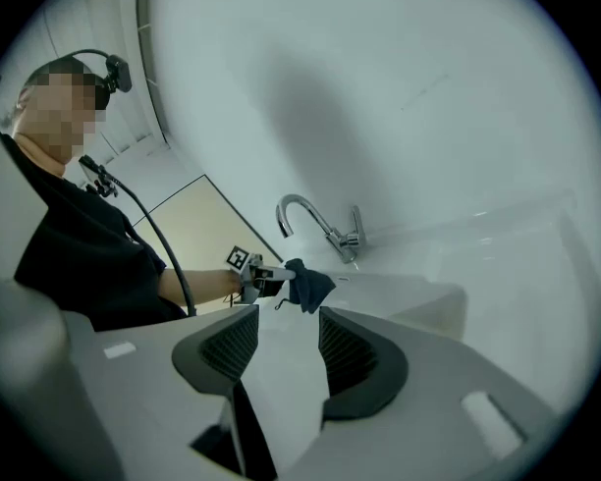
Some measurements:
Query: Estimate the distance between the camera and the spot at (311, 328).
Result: Roughly 459mm.
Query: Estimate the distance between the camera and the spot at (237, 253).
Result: Roughly 367mm.
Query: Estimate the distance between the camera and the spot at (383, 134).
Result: Roughly 217mm.
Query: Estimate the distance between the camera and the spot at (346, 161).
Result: Roughly 308mm.
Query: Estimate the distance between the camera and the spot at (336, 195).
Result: Roughly 400mm.
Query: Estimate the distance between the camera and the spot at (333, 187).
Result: Roughly 387mm.
